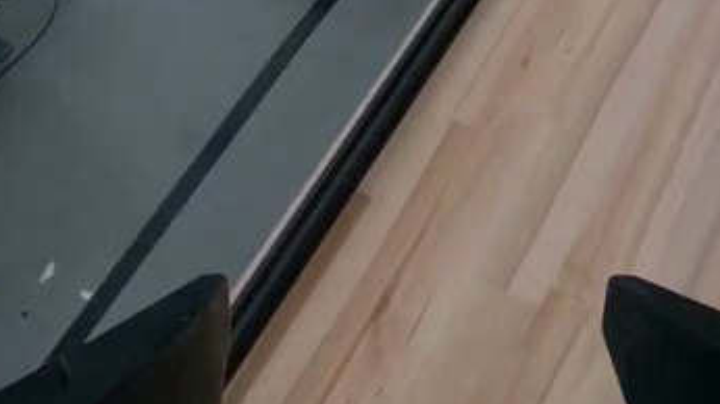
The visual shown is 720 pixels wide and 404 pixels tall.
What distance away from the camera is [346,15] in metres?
1.93

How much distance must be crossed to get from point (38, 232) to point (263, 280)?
65.43 inches

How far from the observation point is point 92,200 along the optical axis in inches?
74.24

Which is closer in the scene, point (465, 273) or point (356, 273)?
point (465, 273)

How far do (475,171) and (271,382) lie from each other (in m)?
0.19

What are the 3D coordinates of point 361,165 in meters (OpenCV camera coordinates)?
(0.001, -0.026, 0.490)

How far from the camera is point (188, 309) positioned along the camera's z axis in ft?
0.30

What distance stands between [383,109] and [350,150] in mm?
42

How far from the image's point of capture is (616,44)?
0.47m

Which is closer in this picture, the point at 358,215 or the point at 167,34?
the point at 358,215

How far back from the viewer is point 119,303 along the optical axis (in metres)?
1.65

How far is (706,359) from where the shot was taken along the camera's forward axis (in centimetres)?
8.0

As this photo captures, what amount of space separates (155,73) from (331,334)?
1853mm

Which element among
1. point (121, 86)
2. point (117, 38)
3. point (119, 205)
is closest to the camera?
point (119, 205)

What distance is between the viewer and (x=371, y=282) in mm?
442

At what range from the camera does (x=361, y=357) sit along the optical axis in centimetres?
41.6

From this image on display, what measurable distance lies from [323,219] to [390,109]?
9.8 cm

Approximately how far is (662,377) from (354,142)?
16.12 inches

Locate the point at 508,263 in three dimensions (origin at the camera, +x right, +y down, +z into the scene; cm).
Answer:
(9.1, 3.8, 41.5)

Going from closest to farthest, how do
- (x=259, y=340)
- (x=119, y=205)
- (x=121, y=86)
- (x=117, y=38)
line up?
(x=259, y=340) → (x=119, y=205) → (x=121, y=86) → (x=117, y=38)

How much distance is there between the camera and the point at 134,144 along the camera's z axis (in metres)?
1.96

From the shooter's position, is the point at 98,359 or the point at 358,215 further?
the point at 358,215

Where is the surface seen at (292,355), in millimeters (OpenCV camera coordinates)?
(-44, 98, 434)
